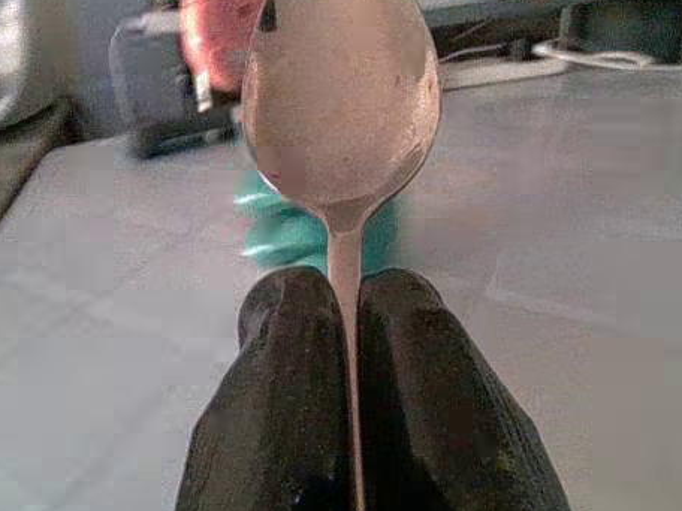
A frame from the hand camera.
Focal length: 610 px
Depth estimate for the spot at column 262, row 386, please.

Depth: 6.7 cm.

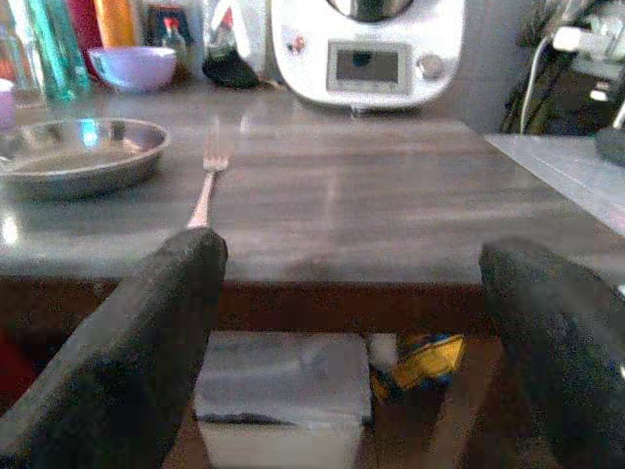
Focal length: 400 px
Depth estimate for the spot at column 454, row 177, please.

Depth: 37.5 cm.

